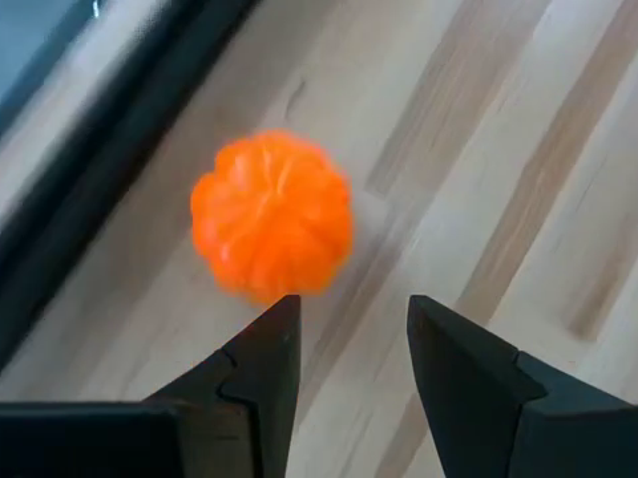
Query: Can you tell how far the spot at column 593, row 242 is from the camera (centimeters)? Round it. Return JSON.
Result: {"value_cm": 17}
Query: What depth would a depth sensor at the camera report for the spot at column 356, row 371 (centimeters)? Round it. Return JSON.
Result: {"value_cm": 16}
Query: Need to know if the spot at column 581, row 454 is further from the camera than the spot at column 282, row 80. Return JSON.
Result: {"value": false}
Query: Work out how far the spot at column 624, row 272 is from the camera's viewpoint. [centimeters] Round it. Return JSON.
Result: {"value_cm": 17}
